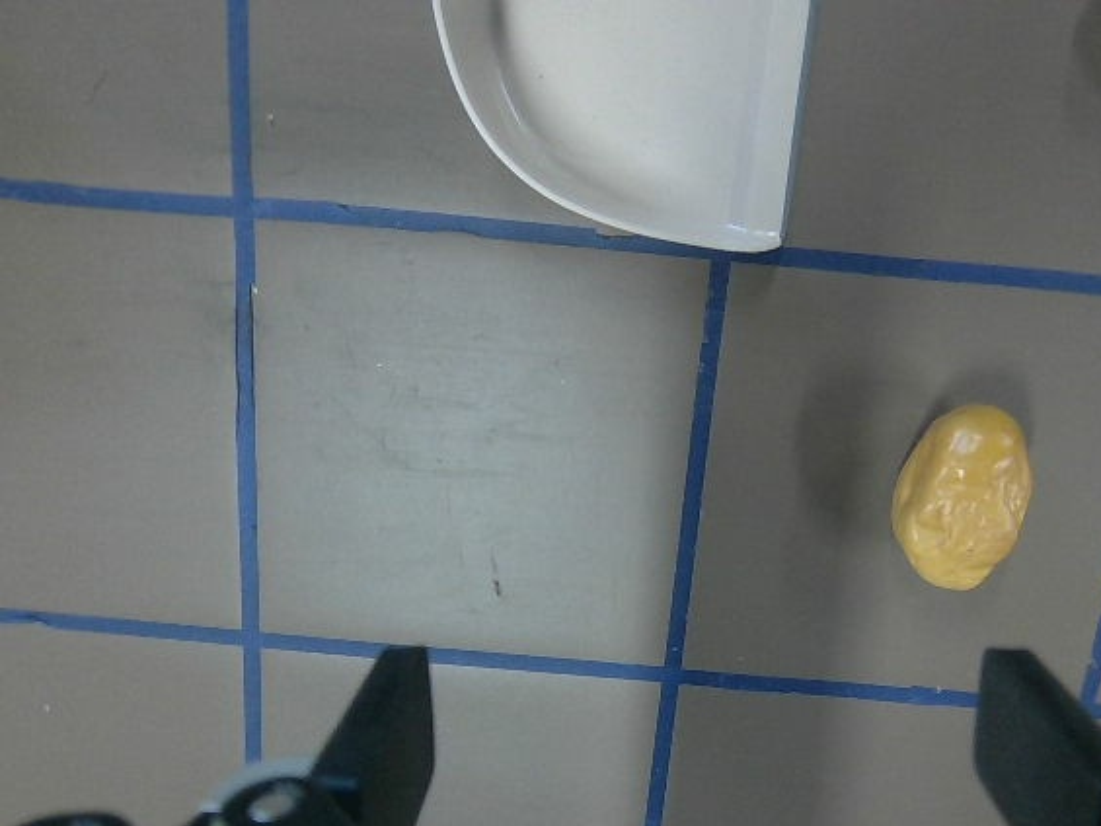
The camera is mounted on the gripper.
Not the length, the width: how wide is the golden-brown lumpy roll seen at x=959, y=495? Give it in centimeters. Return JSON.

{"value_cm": 6.3}

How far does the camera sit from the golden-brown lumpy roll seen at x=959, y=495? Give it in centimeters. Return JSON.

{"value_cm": 44.1}

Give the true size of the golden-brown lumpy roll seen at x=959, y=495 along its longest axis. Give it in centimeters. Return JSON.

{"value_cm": 9.3}

